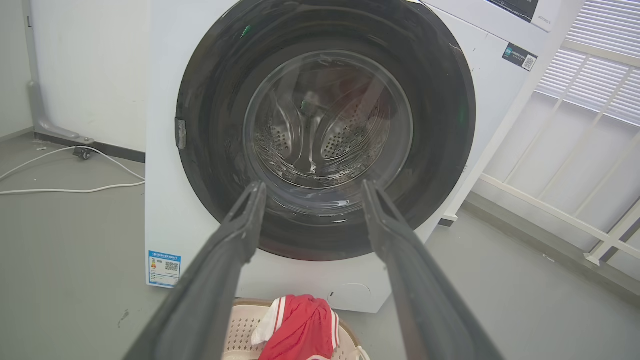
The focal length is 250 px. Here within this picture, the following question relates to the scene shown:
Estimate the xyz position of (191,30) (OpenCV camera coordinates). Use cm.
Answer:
(-17.9, -20.5, 34.5)

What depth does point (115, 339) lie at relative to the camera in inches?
19.12

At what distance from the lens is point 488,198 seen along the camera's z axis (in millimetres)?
1902

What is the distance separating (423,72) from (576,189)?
206.8 centimetres

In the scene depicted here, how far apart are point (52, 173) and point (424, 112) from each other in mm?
1209

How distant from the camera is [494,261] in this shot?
1182 mm

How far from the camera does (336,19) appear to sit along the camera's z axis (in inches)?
13.31

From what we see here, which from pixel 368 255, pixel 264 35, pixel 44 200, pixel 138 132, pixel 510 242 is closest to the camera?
pixel 264 35

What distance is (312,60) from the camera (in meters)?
0.390

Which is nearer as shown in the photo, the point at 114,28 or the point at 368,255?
the point at 368,255

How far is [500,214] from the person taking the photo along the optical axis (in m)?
1.722

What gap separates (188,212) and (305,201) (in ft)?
0.769

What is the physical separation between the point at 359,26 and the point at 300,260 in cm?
44.0

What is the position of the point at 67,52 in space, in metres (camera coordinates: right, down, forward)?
(-0.892, -0.434, 0.829)

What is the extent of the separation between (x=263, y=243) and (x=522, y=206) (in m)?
2.108

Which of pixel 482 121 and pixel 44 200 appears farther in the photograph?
pixel 44 200

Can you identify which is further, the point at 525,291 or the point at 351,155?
the point at 525,291

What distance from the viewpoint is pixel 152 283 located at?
57.5cm

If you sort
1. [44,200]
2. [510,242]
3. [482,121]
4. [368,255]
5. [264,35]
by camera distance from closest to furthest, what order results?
[264,35] → [482,121] → [368,255] → [44,200] → [510,242]

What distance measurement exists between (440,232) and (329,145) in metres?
1.045

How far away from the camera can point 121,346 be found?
18.83 inches

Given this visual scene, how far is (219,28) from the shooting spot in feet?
1.072

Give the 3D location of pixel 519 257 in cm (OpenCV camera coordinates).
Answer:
(109.6, 45.6, 128.8)
